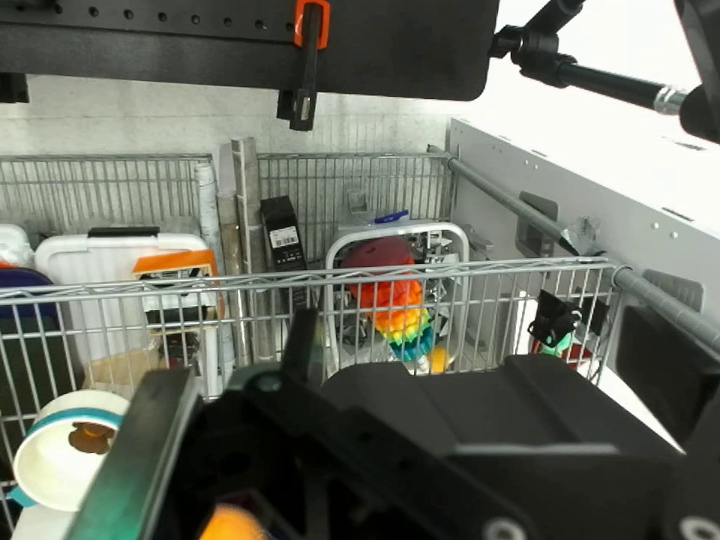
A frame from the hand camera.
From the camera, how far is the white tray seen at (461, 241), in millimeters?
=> 1111 mm
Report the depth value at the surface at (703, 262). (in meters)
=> 0.579 m
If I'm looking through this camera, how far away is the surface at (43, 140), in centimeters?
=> 108.5 cm
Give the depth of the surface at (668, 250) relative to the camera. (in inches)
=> 24.5 in
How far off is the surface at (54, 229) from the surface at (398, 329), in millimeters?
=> 731 mm
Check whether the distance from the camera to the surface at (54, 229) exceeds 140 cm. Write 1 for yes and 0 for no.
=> 0
